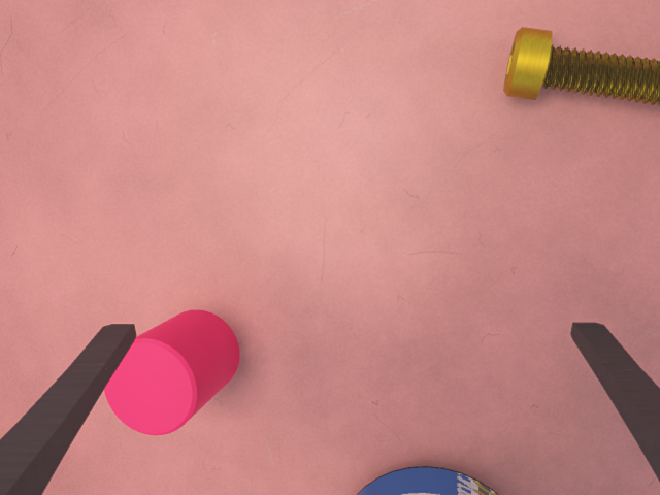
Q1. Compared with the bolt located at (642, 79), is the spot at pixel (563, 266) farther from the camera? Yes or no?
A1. Yes

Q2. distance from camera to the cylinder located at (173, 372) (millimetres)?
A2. Roughly 160 millimetres.

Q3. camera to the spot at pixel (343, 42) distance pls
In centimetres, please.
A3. The camera is 17.0 centimetres from the spot at pixel (343, 42).

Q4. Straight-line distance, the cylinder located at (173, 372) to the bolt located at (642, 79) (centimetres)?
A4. 15.3 centimetres or so.

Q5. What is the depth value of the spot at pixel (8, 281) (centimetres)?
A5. 21.0 centimetres.

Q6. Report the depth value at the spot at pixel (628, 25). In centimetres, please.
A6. The depth is 15.2 centimetres.

